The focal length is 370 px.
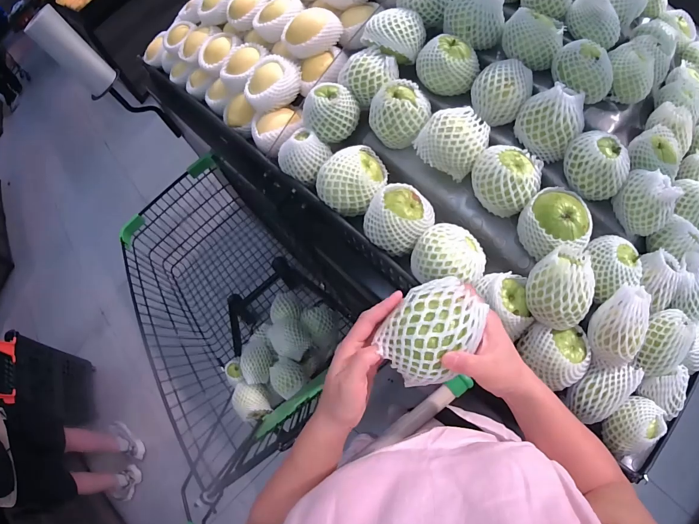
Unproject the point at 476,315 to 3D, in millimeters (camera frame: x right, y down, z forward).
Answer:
(117, 49, 325)

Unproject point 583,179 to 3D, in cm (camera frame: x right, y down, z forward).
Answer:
(30.6, -11.5, 41.0)

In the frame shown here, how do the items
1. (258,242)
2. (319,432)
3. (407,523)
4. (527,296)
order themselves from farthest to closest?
(258,242)
(527,296)
(319,432)
(407,523)

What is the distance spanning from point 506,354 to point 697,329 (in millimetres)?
346

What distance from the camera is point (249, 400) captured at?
877 mm

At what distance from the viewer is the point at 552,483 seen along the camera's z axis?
0.228 metres

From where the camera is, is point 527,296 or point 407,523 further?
point 527,296

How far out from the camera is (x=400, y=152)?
23.04 inches

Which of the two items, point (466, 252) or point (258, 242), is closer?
point (466, 252)

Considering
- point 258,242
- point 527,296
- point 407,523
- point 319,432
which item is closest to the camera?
point 407,523

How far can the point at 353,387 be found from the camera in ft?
1.065

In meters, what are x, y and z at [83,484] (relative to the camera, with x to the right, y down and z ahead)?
(-1.071, 0.830, 0.958)

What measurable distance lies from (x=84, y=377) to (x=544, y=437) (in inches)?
74.98

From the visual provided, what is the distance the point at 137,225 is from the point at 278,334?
509mm

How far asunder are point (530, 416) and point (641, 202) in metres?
0.315

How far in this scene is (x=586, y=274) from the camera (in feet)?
1.206

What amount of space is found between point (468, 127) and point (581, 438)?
0.426 m

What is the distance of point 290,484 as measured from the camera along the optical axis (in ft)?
1.142

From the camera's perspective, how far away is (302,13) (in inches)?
21.59

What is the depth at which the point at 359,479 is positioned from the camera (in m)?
0.292

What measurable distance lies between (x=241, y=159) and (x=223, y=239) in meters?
0.452

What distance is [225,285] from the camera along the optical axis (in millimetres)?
1117

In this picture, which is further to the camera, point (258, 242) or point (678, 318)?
point (258, 242)
